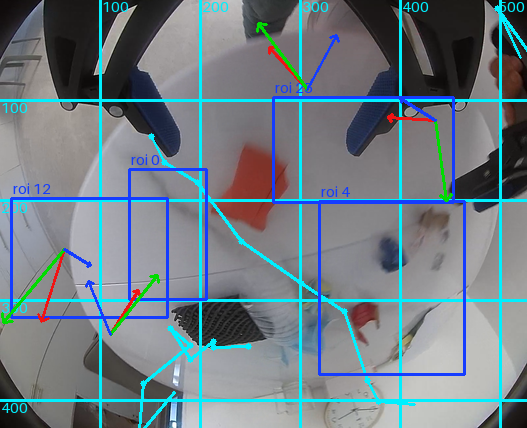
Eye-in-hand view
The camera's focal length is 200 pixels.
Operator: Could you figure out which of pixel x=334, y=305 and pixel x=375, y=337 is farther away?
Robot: pixel x=375, y=337
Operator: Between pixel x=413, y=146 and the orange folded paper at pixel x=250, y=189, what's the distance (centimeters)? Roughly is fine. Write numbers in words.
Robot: twenty centimetres
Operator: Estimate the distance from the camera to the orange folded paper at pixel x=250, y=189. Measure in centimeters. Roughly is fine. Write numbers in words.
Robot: seventeen centimetres
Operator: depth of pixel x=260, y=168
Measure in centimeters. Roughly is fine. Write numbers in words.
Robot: sixteen centimetres
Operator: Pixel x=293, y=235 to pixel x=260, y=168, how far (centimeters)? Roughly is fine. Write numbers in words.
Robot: nine centimetres
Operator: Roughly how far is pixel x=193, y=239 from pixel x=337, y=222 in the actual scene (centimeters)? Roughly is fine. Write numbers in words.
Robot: sixteen centimetres
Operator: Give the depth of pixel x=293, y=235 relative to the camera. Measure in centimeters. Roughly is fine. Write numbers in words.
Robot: twenty-two centimetres
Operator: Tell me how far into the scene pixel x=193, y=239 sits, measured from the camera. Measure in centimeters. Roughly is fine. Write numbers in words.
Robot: twenty-one centimetres
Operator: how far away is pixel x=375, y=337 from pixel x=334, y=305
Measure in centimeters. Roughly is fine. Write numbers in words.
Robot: twenty-eight centimetres
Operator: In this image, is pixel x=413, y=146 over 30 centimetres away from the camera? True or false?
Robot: false
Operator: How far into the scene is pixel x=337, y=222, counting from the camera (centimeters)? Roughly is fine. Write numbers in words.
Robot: twenty-two centimetres
